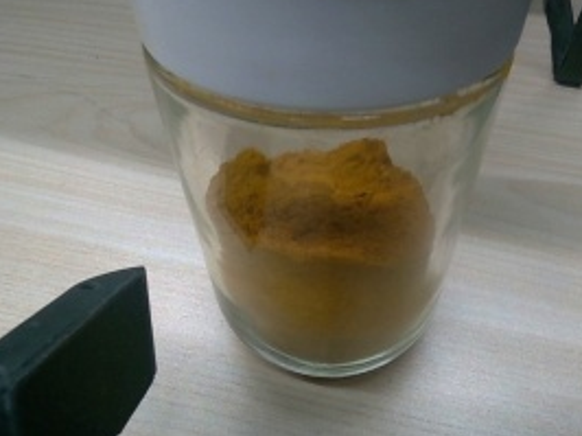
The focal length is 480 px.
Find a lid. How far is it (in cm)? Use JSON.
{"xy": [318, 49], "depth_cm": 5.3}
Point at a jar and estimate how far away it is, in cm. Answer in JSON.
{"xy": [329, 86], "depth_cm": 5.6}
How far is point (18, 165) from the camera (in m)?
0.18
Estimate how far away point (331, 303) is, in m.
0.09
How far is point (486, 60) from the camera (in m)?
0.06
